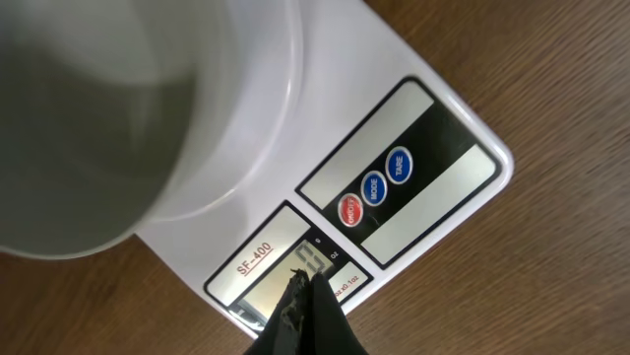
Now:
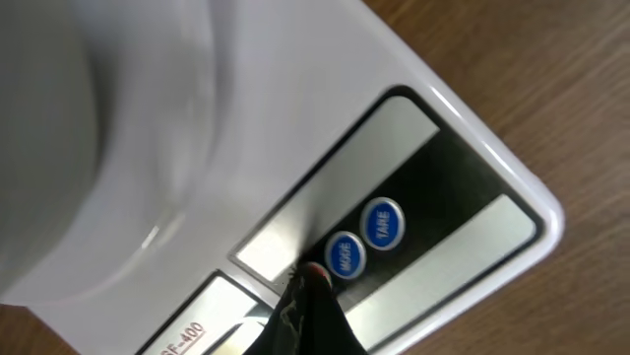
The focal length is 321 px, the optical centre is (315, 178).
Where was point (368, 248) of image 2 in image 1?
[389, 183]
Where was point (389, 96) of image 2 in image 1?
[405, 81]
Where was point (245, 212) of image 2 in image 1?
[309, 158]
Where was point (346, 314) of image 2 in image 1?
[373, 233]
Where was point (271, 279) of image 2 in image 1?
[322, 208]
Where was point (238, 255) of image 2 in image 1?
[302, 189]
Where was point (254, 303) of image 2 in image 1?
[308, 226]
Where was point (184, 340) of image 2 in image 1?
[255, 257]
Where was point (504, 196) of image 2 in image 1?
[476, 146]
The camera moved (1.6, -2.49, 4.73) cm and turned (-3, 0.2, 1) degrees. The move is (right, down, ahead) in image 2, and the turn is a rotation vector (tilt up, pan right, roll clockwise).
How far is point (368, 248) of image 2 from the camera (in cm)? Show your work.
Same point in image 1: (389, 183)
Lens distortion: small
Corrected for the turn = (389, 183) rotated by (3, -0.2, -1) degrees = (388, 165)
Shift in y = 165 − 248 = -83 px
Pixels from centre = 165 − 178 = -13 px
Depth = (focal length × move down − pixels from centre × move ahead) / shift = (321 × (-2.49) − (-13) × 4.73) / (-83) = (-799.29 − (-61.49)) / (-83) = -737.8 / (-83) = 8.9 cm
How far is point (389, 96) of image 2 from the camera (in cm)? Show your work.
Same point in image 1: (405, 81)
Lens distortion: small
Corrected for the turn = (405, 81) rotated by (3, -0.2, -1) degrees = (403, 61)
Shift in y = 61 − 96 = -35 px
Pixels from centre = 61 − 178 = -117 px
Depth = (focal length × move down − pixels from centre × move ahead) / shift = (321 × (-2.49) − (-117) × 4.73) / (-35) = (-799.29 − (-553.41)) / (-35) = -245.88 / (-35) = 7.0 cm
